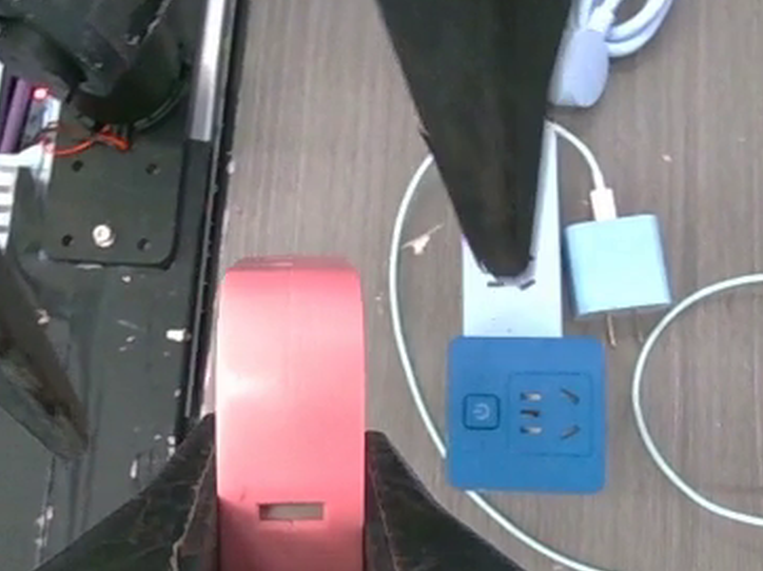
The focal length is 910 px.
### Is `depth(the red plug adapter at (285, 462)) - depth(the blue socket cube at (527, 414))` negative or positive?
Negative.

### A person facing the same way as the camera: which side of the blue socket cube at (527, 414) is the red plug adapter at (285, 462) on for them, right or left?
Left.

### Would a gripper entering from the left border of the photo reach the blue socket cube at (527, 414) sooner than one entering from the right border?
No.

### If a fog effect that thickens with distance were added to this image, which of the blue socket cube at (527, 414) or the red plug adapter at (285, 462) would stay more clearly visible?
The red plug adapter.

